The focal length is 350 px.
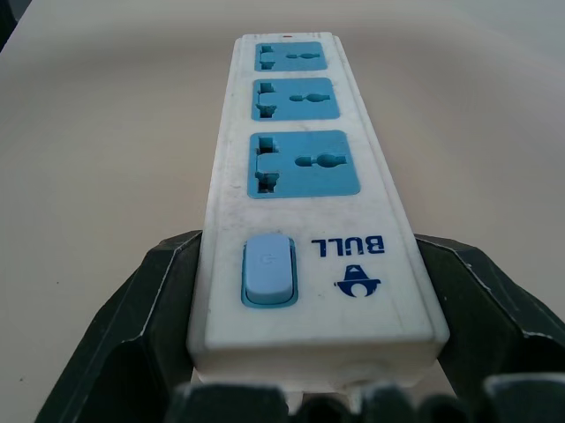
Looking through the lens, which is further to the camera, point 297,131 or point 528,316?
point 297,131

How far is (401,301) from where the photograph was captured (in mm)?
74

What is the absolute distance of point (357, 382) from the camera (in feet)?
0.259

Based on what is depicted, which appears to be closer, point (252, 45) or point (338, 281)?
point (338, 281)

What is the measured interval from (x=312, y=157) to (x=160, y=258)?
0.058 metres

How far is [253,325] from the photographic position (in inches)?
2.80

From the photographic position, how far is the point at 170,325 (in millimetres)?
65

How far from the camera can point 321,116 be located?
0.126 metres

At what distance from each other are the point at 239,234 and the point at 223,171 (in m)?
0.027

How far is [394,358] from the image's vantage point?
7.3 centimetres

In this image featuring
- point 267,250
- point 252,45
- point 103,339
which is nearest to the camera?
point 103,339

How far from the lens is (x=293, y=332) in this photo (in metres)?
0.070

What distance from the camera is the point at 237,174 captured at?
0.104 meters

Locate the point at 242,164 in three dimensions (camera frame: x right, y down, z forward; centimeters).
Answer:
(-1.1, -1.5, 10.8)

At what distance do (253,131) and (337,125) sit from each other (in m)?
0.029

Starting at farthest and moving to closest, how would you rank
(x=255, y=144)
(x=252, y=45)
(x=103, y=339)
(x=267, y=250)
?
(x=252, y=45)
(x=255, y=144)
(x=267, y=250)
(x=103, y=339)

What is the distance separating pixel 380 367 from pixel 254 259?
3.6 cm

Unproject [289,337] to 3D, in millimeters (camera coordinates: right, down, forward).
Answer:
(2, 25, 69)

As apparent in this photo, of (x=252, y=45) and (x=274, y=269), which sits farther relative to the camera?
(x=252, y=45)

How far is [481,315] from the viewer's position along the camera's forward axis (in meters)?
0.063

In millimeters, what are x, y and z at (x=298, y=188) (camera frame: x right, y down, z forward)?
(6, -7, 99)
